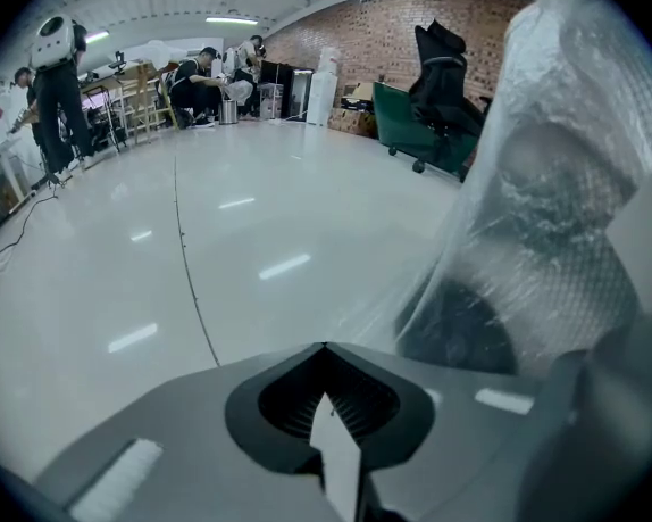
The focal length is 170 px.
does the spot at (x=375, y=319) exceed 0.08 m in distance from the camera yes
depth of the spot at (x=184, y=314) The depth is 14.8 cm.
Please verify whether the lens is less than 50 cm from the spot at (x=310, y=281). yes
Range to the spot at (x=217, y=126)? Looks like 145.4 cm.
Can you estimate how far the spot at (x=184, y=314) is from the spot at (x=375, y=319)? Close to 21.1 cm.
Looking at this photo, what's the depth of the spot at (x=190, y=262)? It's roughly 19.5 cm from the lens.
